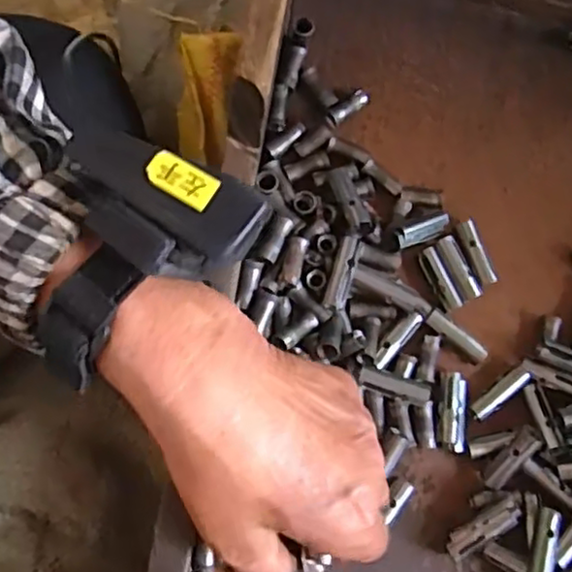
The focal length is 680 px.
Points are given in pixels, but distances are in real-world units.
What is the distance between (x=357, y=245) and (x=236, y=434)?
0.454 ft

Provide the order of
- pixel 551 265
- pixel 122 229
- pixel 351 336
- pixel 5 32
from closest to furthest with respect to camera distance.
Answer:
pixel 122 229 → pixel 5 32 → pixel 351 336 → pixel 551 265

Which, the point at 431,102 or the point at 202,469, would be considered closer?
the point at 202,469

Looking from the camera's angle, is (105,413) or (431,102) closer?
(105,413)

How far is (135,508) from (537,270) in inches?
9.87

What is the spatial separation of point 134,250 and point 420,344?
180 millimetres

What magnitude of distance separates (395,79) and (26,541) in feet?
1.02

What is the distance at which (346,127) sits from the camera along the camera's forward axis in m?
0.38

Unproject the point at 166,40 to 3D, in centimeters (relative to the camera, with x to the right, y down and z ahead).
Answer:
(-7.6, -15.5, 43.2)

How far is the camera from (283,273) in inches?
13.32

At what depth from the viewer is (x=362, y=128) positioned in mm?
386

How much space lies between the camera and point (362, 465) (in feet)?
0.88

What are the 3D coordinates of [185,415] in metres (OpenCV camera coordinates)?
(-0.035, 0.045, 0.238)

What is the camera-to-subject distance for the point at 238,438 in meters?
0.24

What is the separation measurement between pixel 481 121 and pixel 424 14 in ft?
0.24

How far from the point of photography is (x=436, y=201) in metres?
0.38

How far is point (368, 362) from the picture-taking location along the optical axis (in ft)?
1.14

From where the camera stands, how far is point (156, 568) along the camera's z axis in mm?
285

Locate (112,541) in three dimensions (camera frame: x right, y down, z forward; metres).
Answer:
(-0.085, 0.126, 0.339)

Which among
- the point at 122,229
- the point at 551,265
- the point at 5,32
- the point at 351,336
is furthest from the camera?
the point at 551,265

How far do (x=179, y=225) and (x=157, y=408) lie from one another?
0.06 metres

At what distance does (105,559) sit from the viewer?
33.6cm

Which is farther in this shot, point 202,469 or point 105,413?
point 105,413
